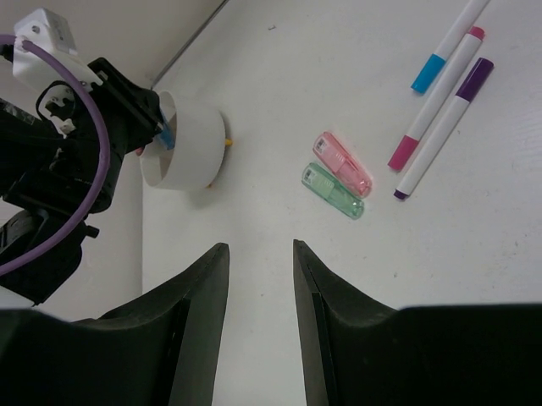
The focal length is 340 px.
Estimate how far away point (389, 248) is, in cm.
30.2
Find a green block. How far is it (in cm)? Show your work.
Position in the image: (332, 190)
Opposite edges: (325, 201), (339, 183)
Size in the image = √((339 − 325)² + (201 − 183)²) = 23 px
Physical size ≈ 2.4 cm
Depth = focal length × physical size / size in the image = 340 × 2.4 / 23 = 35.5 cm
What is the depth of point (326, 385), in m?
0.064
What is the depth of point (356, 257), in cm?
32.9
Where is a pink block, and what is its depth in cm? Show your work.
Position in the image: (340, 165)
Opposite edges: (333, 175), (352, 156)
Size in the image = √((352 − 333)² + (175 − 156)²) = 27 px
Physical size ≈ 2.6 cm
Depth = focal length × physical size / size in the image = 340 × 2.6 / 27 = 32.7 cm
